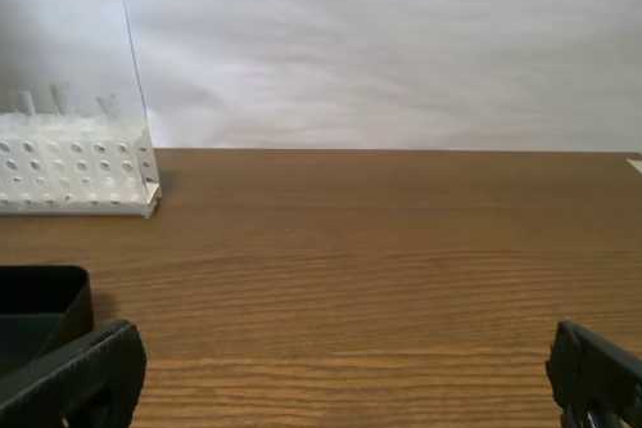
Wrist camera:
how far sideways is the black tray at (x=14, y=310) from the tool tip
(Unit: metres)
0.268m to the left.
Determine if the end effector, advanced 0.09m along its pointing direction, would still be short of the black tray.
Yes.
